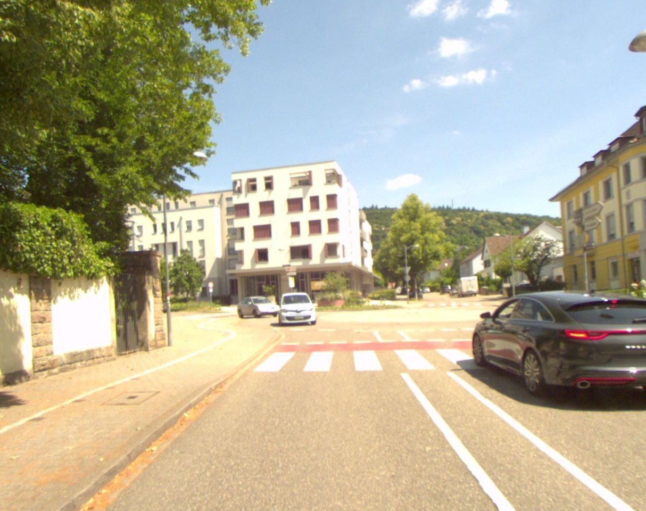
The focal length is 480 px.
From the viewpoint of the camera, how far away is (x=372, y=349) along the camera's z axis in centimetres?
1325

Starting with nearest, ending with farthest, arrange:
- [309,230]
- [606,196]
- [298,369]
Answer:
[298,369], [606,196], [309,230]

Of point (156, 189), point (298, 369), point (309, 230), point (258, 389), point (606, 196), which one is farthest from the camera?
point (309, 230)

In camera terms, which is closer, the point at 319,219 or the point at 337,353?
the point at 337,353

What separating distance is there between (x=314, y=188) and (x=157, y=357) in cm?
4743

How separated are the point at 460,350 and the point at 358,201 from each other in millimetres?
64163

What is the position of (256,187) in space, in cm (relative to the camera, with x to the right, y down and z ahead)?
(-914, -893, 6610)

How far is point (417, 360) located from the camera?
1109 cm

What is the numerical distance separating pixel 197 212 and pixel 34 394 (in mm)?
62948

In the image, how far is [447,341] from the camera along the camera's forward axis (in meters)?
14.6

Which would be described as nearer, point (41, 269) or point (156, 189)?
point (41, 269)

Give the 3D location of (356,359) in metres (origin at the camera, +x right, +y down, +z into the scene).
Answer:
(0.80, 2.54, 11.69)

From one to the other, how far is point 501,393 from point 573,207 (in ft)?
158

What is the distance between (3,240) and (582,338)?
28.0 feet

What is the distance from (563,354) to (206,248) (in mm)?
65371

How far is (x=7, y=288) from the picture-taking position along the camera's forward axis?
26.3 feet

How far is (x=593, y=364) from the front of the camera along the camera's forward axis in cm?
533

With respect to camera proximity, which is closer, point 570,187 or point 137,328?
point 137,328

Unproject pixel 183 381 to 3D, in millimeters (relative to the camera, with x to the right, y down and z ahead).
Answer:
(-2621, 2371, 8834)

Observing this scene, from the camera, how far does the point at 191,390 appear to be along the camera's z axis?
772 cm

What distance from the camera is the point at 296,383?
339 inches

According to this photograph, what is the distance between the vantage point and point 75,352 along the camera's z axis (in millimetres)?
9698

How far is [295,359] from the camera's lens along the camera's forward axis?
38.9 ft
